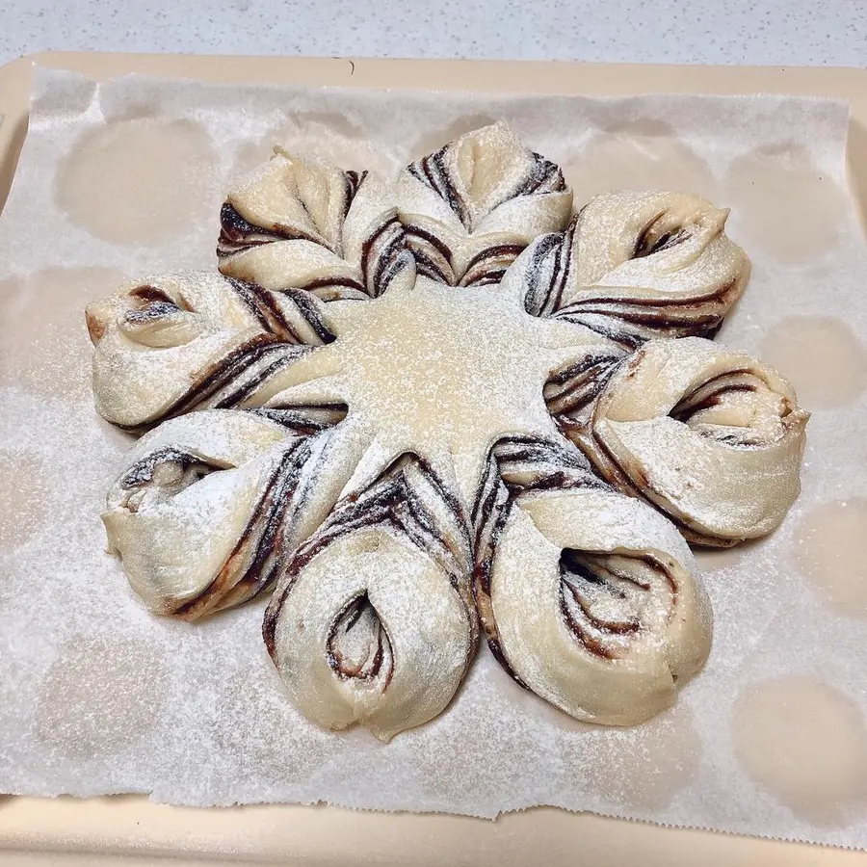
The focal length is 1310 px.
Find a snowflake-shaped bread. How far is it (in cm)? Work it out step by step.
Pixel: (448, 432)
Edges: (96, 403), (800, 456)
Apparent span = √((800 − 96)² + (456 − 403)²) = 706 px
Actual span ≈ 26.5 cm
Distance from the camera = focal length × actual span / apparent span = 1310 × 26.5 / 706 = 49.2 cm
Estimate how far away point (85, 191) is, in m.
0.60
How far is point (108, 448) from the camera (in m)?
0.53
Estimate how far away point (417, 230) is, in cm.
55.4
